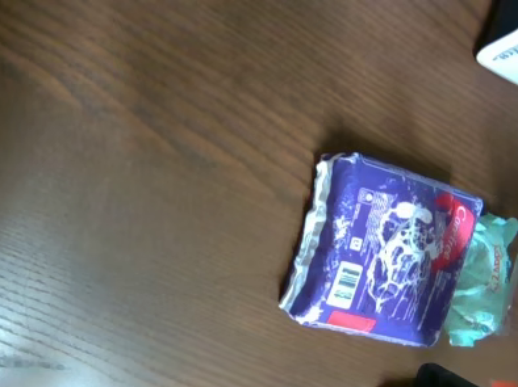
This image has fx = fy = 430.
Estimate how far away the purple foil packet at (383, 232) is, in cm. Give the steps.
Real span ~ 12.4 cm
Edges: (351, 333), (404, 171)
Apparent span = sqrt((404 - 351)**2 + (333 - 171)**2) = 170 px
Distance = focal length * real span / apparent span = 430 * 12.4 / 170 = 31.4 cm
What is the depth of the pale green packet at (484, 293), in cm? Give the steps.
Real span ~ 11.4 cm
Edges: (467, 345), (509, 219)
Apparent span = sqrt((509 - 467)**2 + (345 - 219)**2) = 133 px
Distance = focal length * real span / apparent span = 430 * 11.4 / 133 = 36.9 cm
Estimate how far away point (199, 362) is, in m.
0.35
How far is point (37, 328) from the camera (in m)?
0.32
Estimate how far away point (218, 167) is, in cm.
33.0
